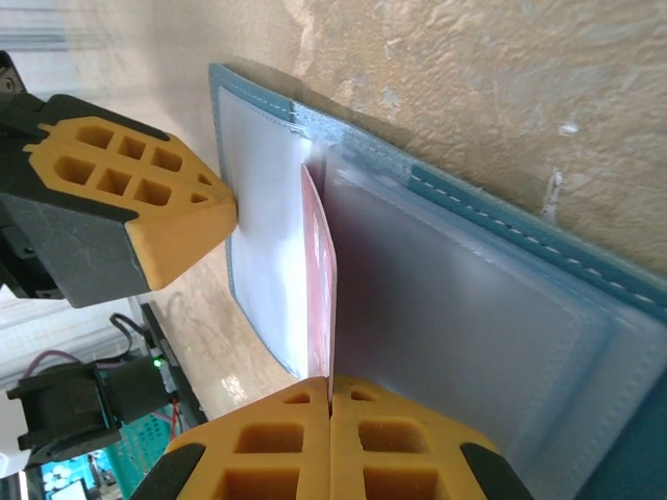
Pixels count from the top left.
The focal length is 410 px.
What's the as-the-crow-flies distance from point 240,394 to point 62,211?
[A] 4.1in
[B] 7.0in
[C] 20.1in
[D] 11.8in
B
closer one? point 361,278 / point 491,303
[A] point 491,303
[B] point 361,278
A
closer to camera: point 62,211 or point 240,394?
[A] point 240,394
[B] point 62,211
B
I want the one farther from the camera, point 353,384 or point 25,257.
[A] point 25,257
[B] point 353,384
A
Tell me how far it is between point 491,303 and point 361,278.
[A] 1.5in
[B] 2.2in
A
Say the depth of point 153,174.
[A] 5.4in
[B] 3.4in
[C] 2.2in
A
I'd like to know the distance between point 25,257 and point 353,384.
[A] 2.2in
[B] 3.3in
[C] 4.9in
C
